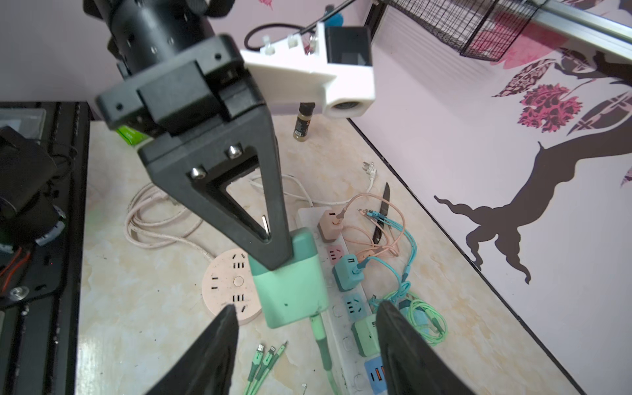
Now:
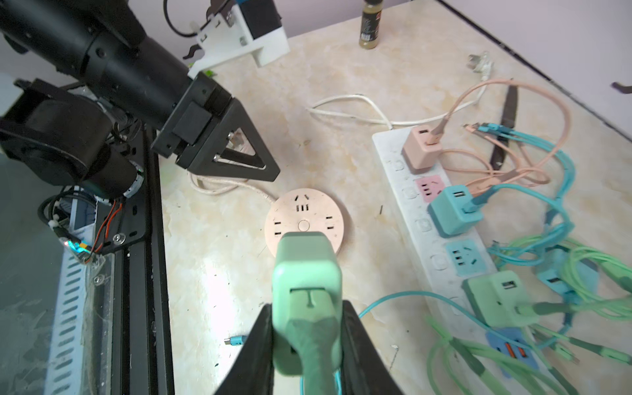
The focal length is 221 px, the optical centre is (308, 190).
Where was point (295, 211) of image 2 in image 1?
[232, 268]
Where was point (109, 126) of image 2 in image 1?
[52, 172]
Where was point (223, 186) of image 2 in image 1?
[161, 240]
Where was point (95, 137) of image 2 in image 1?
[34, 180]
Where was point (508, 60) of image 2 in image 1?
[385, 169]
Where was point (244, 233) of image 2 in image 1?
[177, 288]
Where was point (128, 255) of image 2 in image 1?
[25, 313]
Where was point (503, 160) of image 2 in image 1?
[380, 237]
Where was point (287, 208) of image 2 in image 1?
[225, 265]
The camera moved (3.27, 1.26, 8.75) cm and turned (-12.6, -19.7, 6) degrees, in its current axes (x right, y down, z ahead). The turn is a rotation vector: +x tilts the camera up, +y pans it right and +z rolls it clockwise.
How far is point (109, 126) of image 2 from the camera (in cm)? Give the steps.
Same point in image 1: (52, 172)
Lens distortion: small
With the camera's turn undone = (52, 172) rotated by (12.6, 19.7, -6) degrees = (177, 150)
Shift in x = 177 - 109 = 68 px
Pixels from centre = 177 - 308 = -131 px
Depth = (focal length * move right - pixels from centre * move ahead) / shift = (221 * 3.27 - (-131) * 8.75) / 68 = (722.67 - (-1146.25)) / 68 = 1868.92 / 68 = 27.5 cm
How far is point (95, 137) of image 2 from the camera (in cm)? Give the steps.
Same point in image 1: (34, 180)
Lens distortion: small
With the camera's turn undone = (34, 180) rotated by (12.6, 19.7, -6) degrees = (168, 158)
Shift in x = 168 - 95 = 73 px
Pixels from centre = 168 - 308 = -140 px
Depth = (focal length * move right - pixels from centre * move ahead) / shift = (221 * 3.27 - (-140) * 8.75) / 73 = (722.67 - (-1225)) / 73 = 1947.67 / 73 = 26.7 cm
